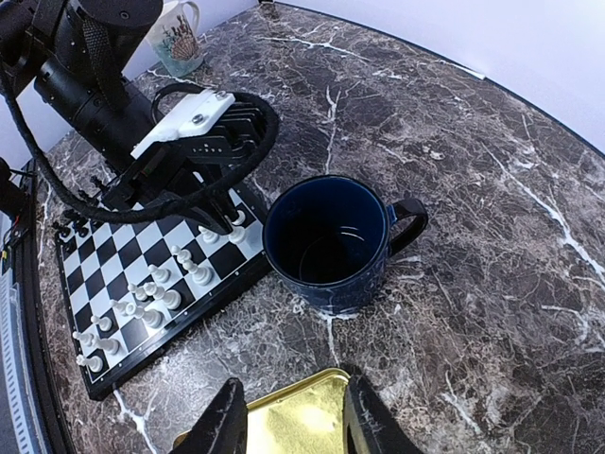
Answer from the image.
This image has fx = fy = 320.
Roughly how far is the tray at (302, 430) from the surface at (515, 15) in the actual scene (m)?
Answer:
approx. 0.52 meters
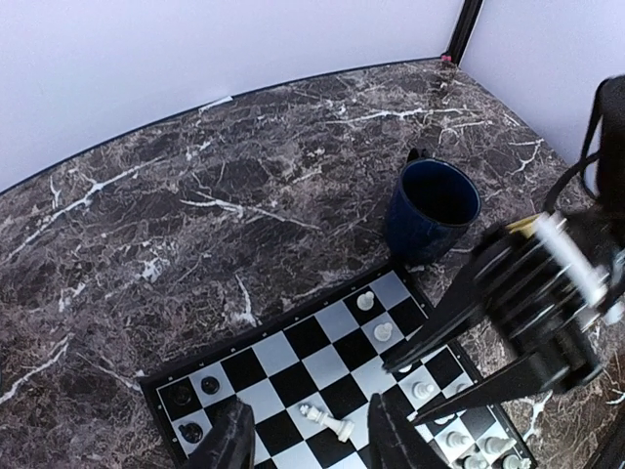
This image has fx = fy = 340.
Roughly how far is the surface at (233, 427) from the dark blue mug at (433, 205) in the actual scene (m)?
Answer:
approx. 0.36 meters
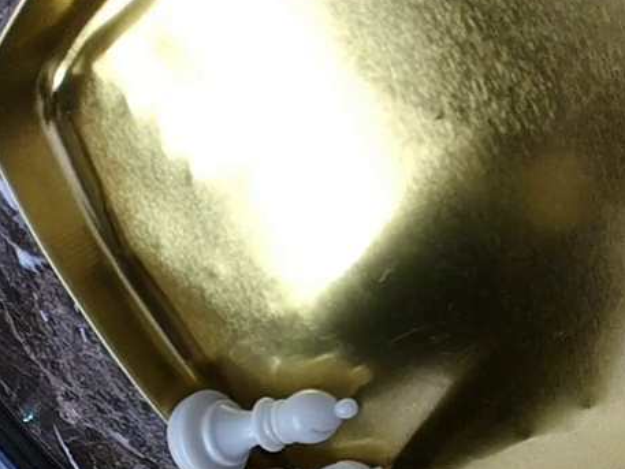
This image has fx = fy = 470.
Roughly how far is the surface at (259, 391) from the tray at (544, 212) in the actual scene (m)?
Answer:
approx. 0.06 meters
